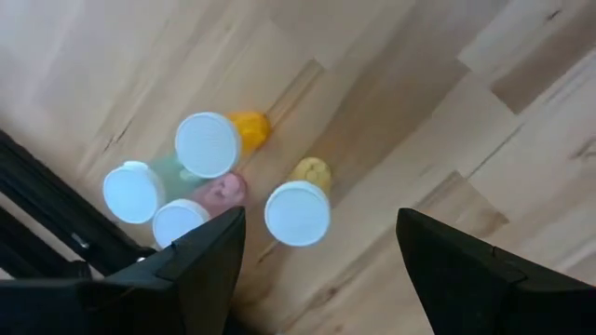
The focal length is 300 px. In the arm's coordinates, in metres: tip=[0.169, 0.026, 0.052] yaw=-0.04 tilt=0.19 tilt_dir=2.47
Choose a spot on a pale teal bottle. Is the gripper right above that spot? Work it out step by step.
Pale teal bottle: pixel (133, 192)
Going straight down, the gripper lands at: (329, 210)
Error right in the image ≈ -0.086 m
Error up in the image ≈ 0.005 m
Image right, in the arm's axes = (cos(yaw), sin(yaw)) = (cos(-0.04), sin(-0.04)) = (0.999, -0.040)
Image up, in the arm's axes = (-sin(yaw), cos(yaw)) = (0.040, 0.999)
Move = error right · image right + error up · image up = -0.086 · (0.999, -0.040) + 0.005 · (0.040, 0.999) = (-0.086, 0.008) m
Goal = tip + move = (0.169, 0.026) + (-0.086, 0.008) = (0.083, 0.034) m
Distance to move = √((-0.086)² + 0.008²) = 0.086 m
Lined up (within 0.02 m)? 0.086 ≥ 0.02, so no
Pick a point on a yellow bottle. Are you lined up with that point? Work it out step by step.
Yellow bottle: pixel (298, 211)
Going straight down, the gripper lands at: (329, 210)
Error right in the image ≈ -0.013 m
Error up in the image ≈ -0.002 m
Image right, in the arm's axes = (cos(yaw), sin(yaw)) = (cos(-0.04), sin(-0.04)) = (0.999, -0.040)
Image up, in the arm's axes = (-sin(yaw), cos(yaw)) = (0.040, 0.999)
Move = error right · image right + error up · image up = -0.013 · (0.999, -0.040) + (-0.002) · (0.040, 0.999) = (-0.013, -0.001) m
Goal = tip + move = (0.169, 0.026) + (-0.013, -0.001) = (0.156, 0.025) m
Distance to move = √((-0.013)² + (-0.001)²) = 0.013 m
Lined up (within 0.02 m)? 0.013 < 0.02, so yes
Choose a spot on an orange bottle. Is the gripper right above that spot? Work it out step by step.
Orange bottle: pixel (209, 143)
Going straight down, the gripper lands at: (329, 210)
Error right in the image ≈ -0.048 m
Error up in the image ≈ 0.026 m
Image right, in the arm's axes = (cos(yaw), sin(yaw)) = (cos(-0.04), sin(-0.04)) = (0.999, -0.040)
Image up, in the arm's axes = (-sin(yaw), cos(yaw)) = (0.040, 0.999)
Move = error right · image right + error up · image up = -0.048 · (0.999, -0.040) + 0.026 · (0.040, 0.999) = (-0.047, 0.028) m
Goal = tip + move = (0.169, 0.026) + (-0.047, 0.028) = (0.122, 0.054) m
Distance to move = √((-0.047)² + 0.028²) = 0.055 m
Lined up (within 0.02 m)? 0.055 ≥ 0.02, so no
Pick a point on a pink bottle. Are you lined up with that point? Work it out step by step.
Pink bottle: pixel (182, 221)
Going straight down, the gripper lands at: (329, 210)
Error right in the image ≈ -0.065 m
Error up in the image ≈ -0.009 m
Image right, in the arm's axes = (cos(yaw), sin(yaw)) = (cos(-0.04), sin(-0.04)) = (0.999, -0.040)
Image up, in the arm's axes = (-sin(yaw), cos(yaw)) = (0.040, 0.999)
Move = error right · image right + error up · image up = -0.065 · (0.999, -0.040) + (-0.009) · (0.040, 0.999) = (-0.065, -0.006) m
Goal = tip + move = (0.169, 0.026) + (-0.065, -0.006) = (0.104, 0.020) m
Distance to move = √((-0.065)² + (-0.006)²) = 0.065 m
Lined up (within 0.02 m)? 0.065 ≥ 0.02, so no
